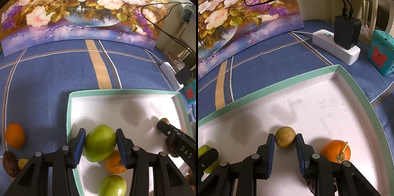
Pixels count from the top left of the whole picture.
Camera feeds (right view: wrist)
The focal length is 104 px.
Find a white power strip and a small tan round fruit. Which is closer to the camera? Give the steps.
White power strip: at (335, 44), depth ≈ 16.5 cm
Small tan round fruit: at (285, 136), depth ≈ 11.0 cm
Compare the depths: 11.0 < 16.5
Closer to the camera: small tan round fruit
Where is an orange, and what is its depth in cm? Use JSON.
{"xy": [336, 151], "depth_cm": 9.0}
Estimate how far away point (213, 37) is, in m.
0.197
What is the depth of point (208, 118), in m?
0.152
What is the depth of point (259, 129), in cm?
14.9
